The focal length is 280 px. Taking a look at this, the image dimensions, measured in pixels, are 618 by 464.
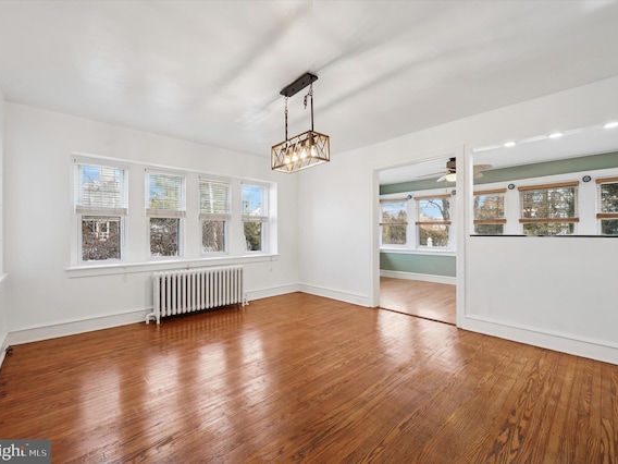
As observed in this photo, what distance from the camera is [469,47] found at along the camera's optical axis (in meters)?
2.19

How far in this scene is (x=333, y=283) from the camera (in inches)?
215

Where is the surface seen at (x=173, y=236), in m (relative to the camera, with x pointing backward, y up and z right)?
(-4.77, -0.08, -2.21)

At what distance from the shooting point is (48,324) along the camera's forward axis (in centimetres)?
359

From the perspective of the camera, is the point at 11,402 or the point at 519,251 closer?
the point at 11,402

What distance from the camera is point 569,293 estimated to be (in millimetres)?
2823

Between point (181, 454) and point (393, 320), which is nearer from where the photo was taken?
point (181, 454)

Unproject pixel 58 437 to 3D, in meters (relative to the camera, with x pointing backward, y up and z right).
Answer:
(-1.83, -1.27, -1.54)

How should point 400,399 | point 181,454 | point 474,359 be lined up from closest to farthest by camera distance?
point 181,454
point 400,399
point 474,359

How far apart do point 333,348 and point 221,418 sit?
145cm

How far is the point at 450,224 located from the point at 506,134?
13.5 ft

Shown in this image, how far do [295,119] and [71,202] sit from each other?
307cm

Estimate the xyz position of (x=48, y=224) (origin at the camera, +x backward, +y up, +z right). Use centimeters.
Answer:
(-363, 9, -317)

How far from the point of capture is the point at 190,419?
195 centimetres

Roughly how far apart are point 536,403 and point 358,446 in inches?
56.8

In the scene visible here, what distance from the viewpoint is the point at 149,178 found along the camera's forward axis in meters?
4.53

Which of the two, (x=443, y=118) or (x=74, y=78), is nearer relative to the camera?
(x=74, y=78)

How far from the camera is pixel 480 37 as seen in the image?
208 cm

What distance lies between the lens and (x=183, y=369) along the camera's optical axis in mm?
2691

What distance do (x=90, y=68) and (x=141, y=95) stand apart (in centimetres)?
53

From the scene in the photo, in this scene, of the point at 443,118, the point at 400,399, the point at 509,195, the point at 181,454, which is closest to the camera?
the point at 181,454

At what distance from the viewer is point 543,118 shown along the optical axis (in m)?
2.96

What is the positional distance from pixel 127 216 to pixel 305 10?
373cm
